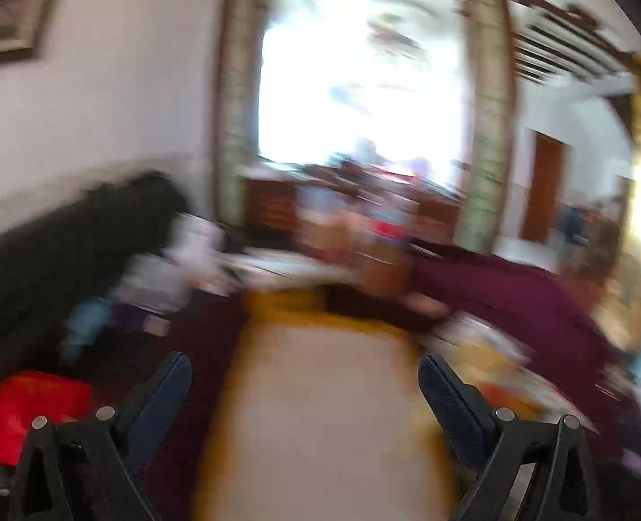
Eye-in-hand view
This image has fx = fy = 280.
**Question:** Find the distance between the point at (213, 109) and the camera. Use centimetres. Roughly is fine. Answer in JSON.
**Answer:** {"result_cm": 138}

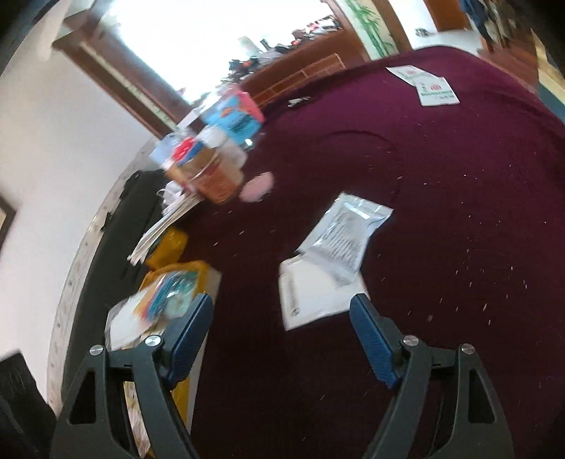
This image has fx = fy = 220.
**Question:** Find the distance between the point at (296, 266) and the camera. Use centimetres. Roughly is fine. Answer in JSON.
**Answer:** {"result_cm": 22}

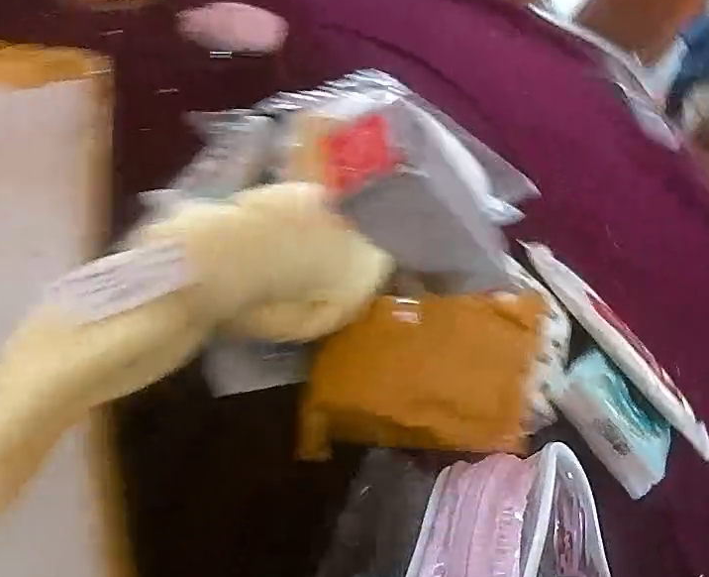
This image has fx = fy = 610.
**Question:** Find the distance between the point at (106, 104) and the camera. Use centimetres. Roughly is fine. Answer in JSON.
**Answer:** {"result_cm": 27}

